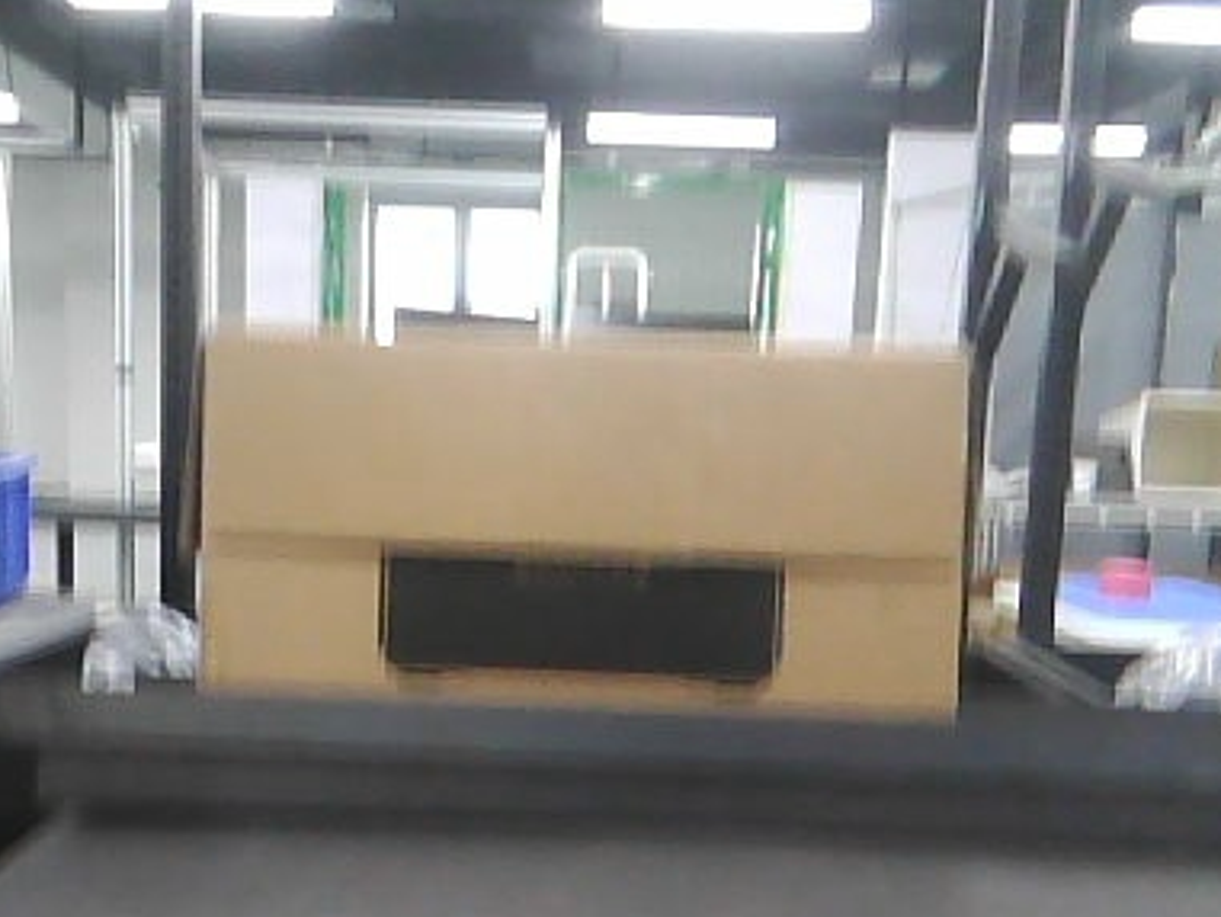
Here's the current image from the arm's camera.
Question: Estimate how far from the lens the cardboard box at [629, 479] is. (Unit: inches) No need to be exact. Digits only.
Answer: 36

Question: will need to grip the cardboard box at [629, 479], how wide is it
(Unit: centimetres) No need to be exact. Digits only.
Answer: 21

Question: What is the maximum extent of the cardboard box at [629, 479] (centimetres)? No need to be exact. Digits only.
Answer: 43

